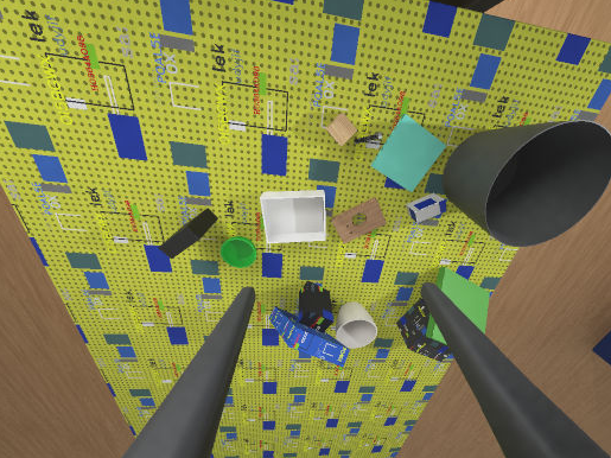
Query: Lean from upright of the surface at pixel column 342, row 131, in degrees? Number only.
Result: 90
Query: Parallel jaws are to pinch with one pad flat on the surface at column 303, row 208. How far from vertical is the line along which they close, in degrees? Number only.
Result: 0
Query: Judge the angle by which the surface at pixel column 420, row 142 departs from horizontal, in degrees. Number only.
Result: 0
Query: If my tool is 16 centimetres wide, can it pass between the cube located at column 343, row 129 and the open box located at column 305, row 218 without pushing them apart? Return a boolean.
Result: False
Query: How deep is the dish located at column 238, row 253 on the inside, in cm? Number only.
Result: 2
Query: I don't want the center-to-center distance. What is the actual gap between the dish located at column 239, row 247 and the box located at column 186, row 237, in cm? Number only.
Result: 4
